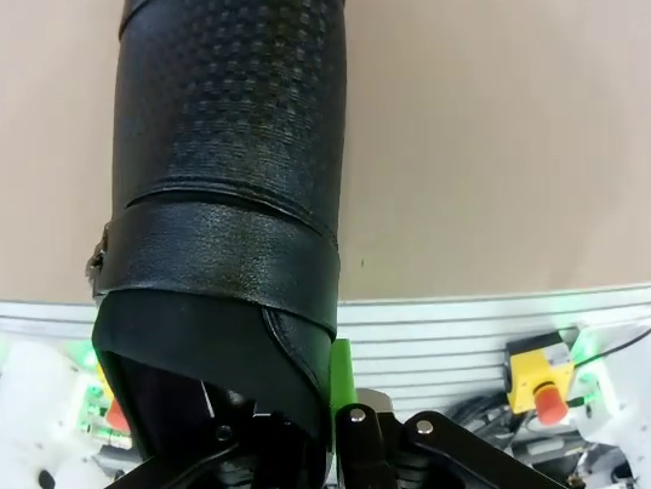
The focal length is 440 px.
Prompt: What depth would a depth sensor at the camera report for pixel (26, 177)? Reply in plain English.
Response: Estimated at 20.3 cm.

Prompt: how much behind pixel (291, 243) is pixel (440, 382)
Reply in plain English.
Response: Something like 43.9 cm.

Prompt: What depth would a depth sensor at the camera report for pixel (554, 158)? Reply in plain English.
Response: 20.2 cm, roughly.

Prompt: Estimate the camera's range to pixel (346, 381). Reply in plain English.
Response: About 12.0 cm.

